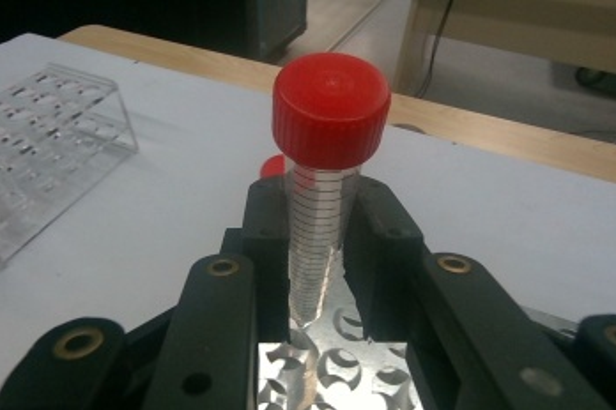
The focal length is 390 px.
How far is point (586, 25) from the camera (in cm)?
119.7
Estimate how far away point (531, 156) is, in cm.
40.0
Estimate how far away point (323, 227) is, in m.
0.086
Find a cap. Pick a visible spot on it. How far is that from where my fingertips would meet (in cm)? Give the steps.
Where the fingertips would meet: pixel (318, 241), depth ≈ 11.2 cm
Cap: pixel (331, 91), depth ≈ 6.1 cm
Ahead = object depth - fingertip depth = 6.1 - 11.2 = -5.1 cm
Right of the fingertips ≈ -0.2 cm
Down from the fingertips ≈ -2.8 cm
Distance = sqrt(ahead^2 + right^2 + down^2) = sqrt((-5.1)^2 + (-0.2)^2 + (-2.8)^2) = 5.8 cm
